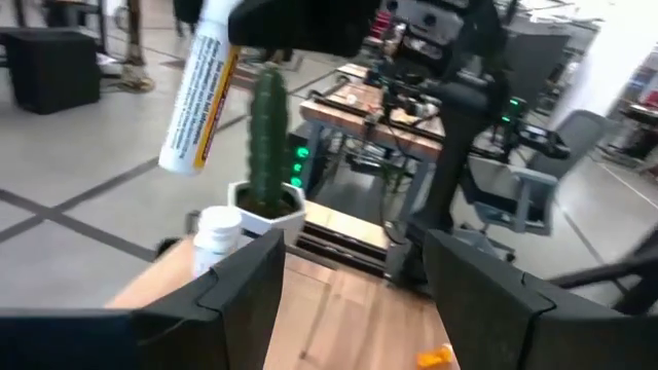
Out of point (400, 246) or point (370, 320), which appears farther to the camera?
point (400, 246)

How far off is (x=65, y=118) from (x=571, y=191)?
5.337 m

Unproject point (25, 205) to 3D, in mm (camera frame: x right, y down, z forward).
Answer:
(-1626, 91, 1751)

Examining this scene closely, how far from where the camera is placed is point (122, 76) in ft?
11.381

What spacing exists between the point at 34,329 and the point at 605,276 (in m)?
0.743

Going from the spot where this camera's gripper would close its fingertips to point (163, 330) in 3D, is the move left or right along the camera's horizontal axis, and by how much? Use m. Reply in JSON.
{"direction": "left", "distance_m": 0.031}

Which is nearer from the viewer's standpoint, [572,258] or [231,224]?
[231,224]

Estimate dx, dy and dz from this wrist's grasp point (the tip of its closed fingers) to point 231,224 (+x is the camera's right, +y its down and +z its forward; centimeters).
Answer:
(-11.6, 2.0, 24.5)

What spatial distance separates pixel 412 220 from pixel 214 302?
0.603 metres

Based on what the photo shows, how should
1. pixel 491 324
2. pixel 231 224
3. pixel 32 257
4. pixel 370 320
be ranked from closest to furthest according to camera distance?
1. pixel 491 324
2. pixel 231 224
3. pixel 370 320
4. pixel 32 257

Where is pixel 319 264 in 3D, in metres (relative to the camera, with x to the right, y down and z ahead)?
(-0.024, 0.155, 0.677)

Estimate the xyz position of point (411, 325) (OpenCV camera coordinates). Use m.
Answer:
(0.145, 0.247, 0.596)

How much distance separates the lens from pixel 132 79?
3.483 meters

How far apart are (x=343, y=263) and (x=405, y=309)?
15.2 cm

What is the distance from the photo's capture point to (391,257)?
0.707 meters

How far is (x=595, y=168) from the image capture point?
5177 millimetres

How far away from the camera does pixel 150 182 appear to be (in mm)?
2201

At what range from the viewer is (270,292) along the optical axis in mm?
88

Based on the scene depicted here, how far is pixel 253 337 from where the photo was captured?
0.075 m

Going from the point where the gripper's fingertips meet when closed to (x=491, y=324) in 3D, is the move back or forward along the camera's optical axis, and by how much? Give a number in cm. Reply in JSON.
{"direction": "back", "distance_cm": 3.9}

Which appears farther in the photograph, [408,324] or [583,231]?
[583,231]

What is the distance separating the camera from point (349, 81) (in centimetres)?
243.9

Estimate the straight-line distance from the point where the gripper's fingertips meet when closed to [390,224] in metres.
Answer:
0.725

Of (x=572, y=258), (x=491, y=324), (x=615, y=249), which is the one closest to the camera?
(x=491, y=324)

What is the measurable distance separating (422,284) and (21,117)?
3.207 meters

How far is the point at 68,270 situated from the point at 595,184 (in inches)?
226.64

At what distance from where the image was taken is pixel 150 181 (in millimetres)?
2213
